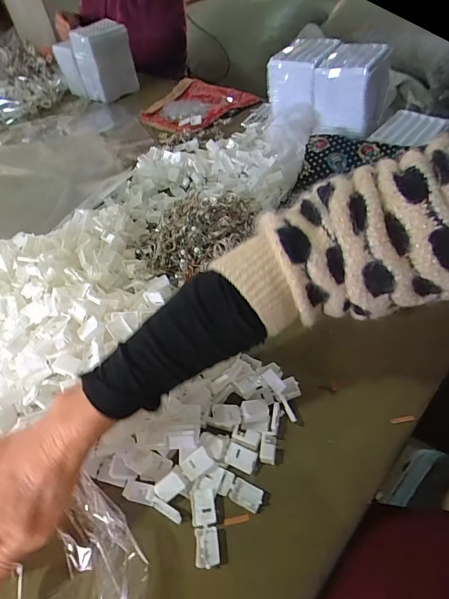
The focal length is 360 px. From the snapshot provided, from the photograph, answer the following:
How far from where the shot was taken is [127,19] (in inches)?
52.80

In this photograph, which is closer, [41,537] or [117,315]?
[41,537]

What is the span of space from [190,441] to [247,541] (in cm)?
9.1

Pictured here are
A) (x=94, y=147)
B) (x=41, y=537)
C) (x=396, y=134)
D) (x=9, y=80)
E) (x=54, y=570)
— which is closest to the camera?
(x=41, y=537)

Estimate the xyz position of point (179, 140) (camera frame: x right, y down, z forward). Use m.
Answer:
(-0.100, -0.351, 0.793)

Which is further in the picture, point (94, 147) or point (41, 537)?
point (94, 147)

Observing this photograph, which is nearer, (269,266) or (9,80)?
(269,266)

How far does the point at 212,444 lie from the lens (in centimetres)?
33.0

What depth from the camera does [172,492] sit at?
312 mm

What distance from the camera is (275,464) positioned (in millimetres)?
334

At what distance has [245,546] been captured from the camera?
293 millimetres

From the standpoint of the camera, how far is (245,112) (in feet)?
2.937

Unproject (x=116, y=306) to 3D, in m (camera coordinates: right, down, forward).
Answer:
(-0.122, 0.008, 0.406)

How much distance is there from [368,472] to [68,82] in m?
1.247

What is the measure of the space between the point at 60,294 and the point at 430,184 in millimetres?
358

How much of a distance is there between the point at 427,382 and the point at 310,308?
0.630 ft

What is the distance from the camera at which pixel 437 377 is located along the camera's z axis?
375 millimetres

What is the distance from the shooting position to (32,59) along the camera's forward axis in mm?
1218

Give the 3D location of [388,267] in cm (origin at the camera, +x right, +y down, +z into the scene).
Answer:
(10.5, -2.1, 23.1)

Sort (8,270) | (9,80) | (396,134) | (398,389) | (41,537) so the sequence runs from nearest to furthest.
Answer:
(41,537), (398,389), (8,270), (396,134), (9,80)

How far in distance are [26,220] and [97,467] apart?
0.513 m

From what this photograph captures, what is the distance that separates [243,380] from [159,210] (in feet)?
1.195

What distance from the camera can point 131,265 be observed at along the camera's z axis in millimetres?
470
